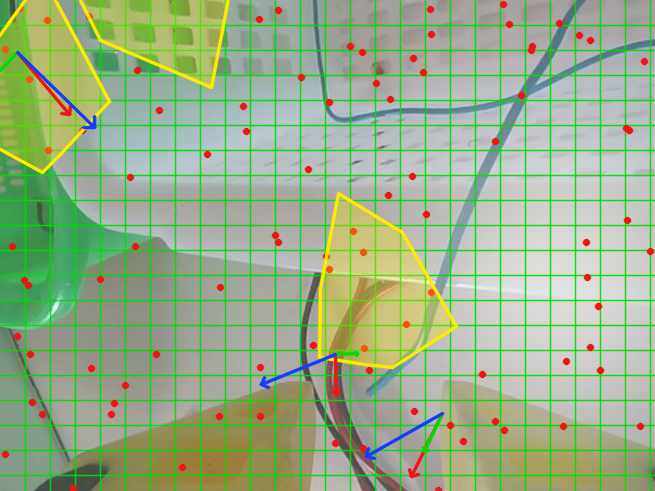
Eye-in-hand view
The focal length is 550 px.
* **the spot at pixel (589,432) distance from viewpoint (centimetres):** 7.1
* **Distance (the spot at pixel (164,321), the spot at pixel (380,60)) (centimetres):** 22.7
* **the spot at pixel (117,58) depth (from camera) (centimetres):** 18.6
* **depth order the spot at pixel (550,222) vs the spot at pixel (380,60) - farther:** spot at pixel (380,60)
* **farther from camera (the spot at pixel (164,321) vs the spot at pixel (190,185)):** spot at pixel (164,321)
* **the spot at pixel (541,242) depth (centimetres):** 8.5
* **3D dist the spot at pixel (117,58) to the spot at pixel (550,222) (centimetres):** 15.8
